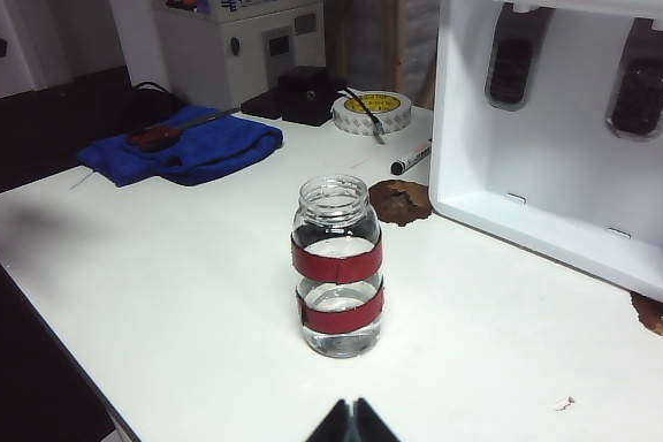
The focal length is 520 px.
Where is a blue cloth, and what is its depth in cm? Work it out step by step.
Position in the image: (211, 150)
Edge pixels: (97, 170), (283, 138)
Span in pixels = sqrt((283 - 97)^2 + (170 - 138)^2) = 189 px
True span ≈ 24.6 cm
Distance from the camera = focal length * true span / span in pixels = 520 * 24.6 / 189 = 67.7 cm
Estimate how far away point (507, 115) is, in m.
0.50
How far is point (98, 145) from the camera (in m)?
0.71
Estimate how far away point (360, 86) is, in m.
2.68
